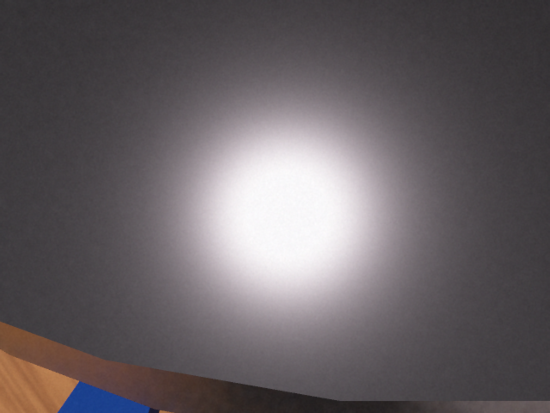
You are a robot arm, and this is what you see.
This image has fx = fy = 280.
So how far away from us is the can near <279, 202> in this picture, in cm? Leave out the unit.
0.6
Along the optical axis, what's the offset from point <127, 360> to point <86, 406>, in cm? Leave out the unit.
6.4
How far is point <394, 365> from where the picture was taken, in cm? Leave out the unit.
0.6
